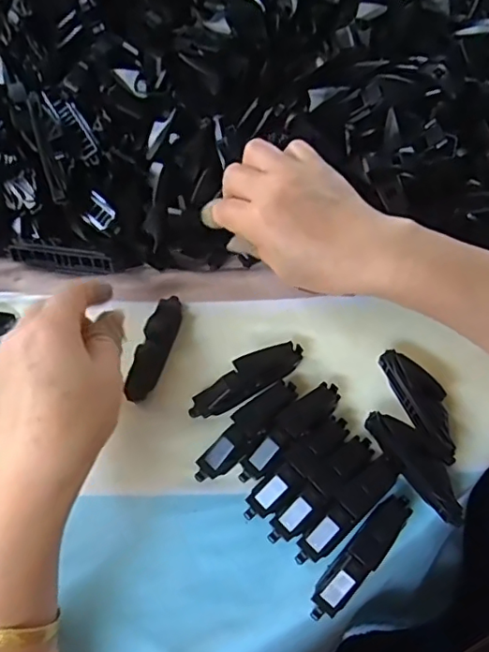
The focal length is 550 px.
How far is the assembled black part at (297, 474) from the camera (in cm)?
32.8
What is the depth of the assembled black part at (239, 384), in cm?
35.5
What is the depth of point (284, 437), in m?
0.333
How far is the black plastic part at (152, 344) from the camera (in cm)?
37.0
